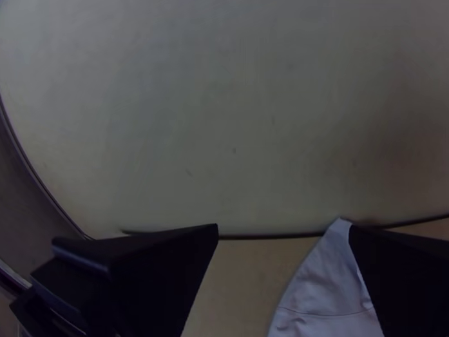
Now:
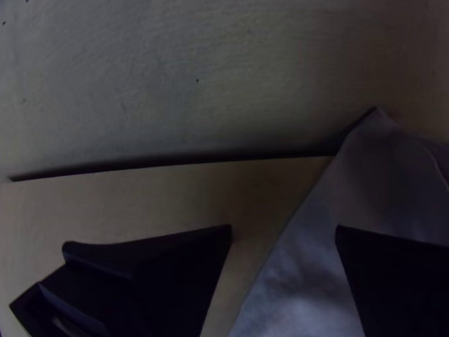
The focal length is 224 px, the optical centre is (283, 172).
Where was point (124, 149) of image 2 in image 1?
[234, 231]
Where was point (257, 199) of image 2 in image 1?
[295, 253]
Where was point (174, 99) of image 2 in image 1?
[266, 216]
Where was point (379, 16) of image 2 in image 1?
[335, 191]
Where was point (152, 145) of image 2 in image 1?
[249, 231]
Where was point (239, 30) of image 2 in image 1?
[291, 199]
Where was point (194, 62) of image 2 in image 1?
[276, 207]
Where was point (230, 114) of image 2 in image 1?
[285, 222]
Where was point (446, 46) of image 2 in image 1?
[367, 191]
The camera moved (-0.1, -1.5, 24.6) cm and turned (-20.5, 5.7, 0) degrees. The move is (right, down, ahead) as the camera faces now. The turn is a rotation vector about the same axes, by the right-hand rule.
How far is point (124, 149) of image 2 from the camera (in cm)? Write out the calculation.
Match in image 1: (234, 231)
Lens distortion: too large to triangulate
Estimated depth ≈ 14.3 cm
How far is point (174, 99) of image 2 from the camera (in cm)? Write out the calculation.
Match in image 1: (266, 216)
Lens distortion: too large to triangulate
Estimated depth ≈ 11.5 cm
